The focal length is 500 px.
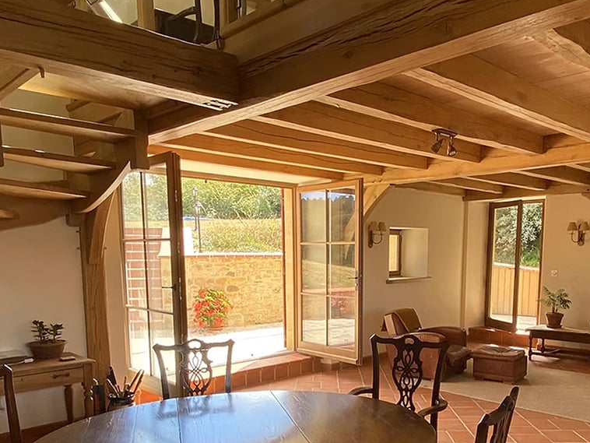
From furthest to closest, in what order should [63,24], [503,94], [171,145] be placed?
[171,145], [503,94], [63,24]

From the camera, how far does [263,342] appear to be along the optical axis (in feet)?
21.9

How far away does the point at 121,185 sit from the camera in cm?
411

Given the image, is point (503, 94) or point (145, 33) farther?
point (503, 94)

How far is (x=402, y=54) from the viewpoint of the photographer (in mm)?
1767

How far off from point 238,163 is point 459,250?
4.65m

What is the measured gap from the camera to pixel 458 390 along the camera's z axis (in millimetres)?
5037

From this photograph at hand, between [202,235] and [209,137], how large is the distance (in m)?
5.24

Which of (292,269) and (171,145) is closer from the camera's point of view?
(171,145)

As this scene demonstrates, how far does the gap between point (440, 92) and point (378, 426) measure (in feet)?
6.27

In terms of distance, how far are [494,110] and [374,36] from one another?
201 cm

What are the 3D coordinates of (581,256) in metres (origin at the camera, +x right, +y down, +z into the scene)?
(3.91, 0.55, 7.16)

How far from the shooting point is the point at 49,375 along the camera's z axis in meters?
3.30

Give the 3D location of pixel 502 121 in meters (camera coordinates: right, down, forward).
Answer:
(1.45, -0.67, 3.79)

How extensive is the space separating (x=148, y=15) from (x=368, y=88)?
3.74 ft

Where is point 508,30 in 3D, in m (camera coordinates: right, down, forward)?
(0.62, -0.54, 1.61)

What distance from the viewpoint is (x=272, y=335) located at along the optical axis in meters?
7.18

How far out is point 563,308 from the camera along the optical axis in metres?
7.10

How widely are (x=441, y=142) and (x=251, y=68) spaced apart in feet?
5.45

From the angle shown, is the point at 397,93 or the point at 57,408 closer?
the point at 397,93

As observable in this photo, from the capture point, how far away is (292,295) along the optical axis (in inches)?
241

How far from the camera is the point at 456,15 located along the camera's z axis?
1.65 metres

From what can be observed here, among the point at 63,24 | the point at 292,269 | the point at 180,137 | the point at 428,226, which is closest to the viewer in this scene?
the point at 63,24
